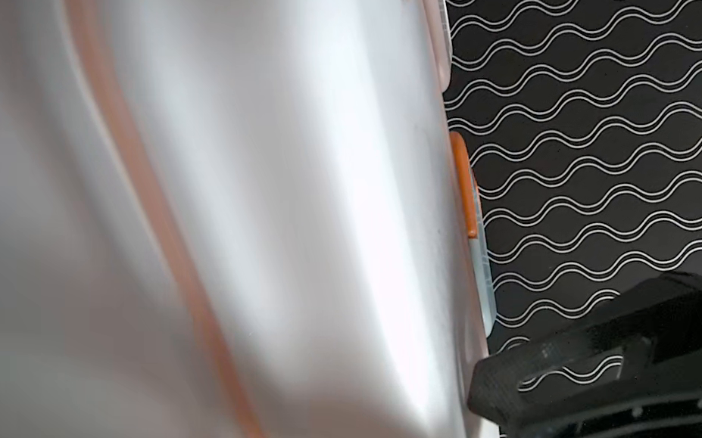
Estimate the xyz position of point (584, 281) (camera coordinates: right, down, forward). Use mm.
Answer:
(307, 75, 626)

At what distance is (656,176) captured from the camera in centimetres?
60.8

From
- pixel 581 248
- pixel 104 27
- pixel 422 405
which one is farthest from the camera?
pixel 581 248

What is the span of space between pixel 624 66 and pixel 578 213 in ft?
0.599

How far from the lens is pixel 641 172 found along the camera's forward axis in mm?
614

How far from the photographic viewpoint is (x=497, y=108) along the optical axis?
0.677 m

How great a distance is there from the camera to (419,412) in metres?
0.085

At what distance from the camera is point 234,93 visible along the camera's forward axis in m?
0.062

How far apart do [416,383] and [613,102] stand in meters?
0.660

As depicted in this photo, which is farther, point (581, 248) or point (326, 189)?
point (581, 248)

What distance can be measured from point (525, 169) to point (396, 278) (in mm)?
629

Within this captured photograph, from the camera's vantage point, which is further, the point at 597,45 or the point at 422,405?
the point at 597,45

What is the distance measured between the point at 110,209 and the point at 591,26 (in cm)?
71.3

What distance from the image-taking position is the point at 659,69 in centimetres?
61.8

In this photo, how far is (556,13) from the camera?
66.4cm

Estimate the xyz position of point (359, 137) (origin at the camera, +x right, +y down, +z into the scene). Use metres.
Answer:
(0.002, -0.010, 0.070)

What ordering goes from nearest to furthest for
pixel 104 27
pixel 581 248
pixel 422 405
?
pixel 104 27 < pixel 422 405 < pixel 581 248

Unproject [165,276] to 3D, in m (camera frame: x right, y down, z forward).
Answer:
(-0.024, 0.008, 0.072)

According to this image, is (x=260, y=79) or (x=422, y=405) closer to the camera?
(x=260, y=79)

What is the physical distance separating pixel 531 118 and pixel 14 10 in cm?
66.9

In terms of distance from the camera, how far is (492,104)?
680mm

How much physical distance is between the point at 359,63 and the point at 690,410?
129 mm

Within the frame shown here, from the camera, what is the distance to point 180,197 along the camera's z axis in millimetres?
65
